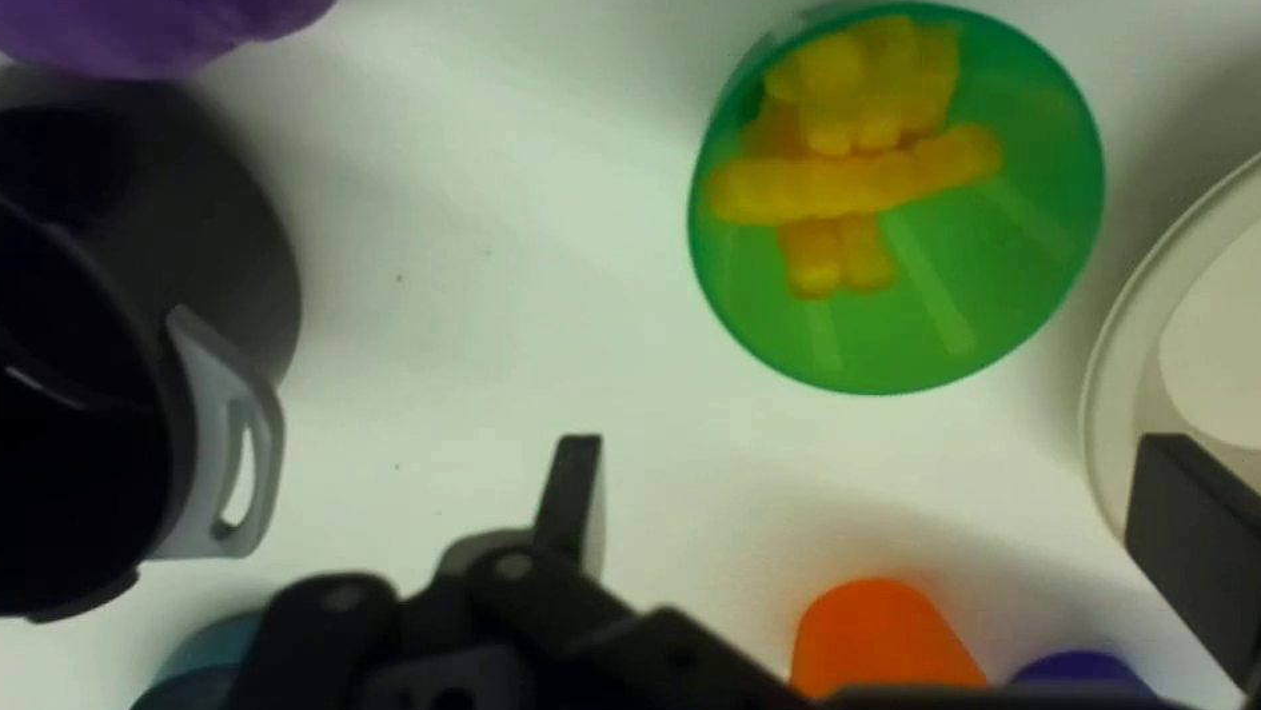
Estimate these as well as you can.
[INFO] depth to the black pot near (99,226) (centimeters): 19.1
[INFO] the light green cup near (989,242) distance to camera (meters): 0.207
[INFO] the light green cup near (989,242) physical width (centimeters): 7.9
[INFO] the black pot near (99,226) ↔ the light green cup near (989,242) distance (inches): 7.1
